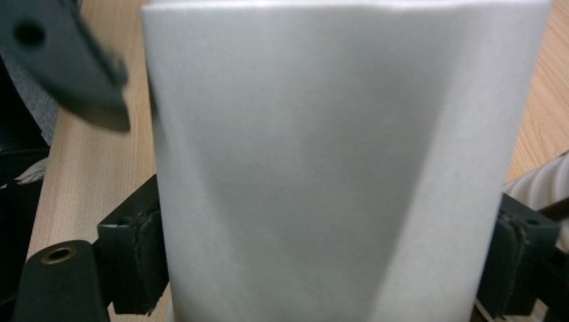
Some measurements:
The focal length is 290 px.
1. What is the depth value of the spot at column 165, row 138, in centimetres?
5.5
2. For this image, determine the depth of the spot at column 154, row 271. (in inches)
2.8
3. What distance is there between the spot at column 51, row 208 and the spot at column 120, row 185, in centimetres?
3.7
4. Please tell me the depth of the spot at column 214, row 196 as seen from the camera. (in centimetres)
5.3
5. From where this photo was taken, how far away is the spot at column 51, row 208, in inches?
6.6
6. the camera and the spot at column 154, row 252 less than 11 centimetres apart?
Yes.
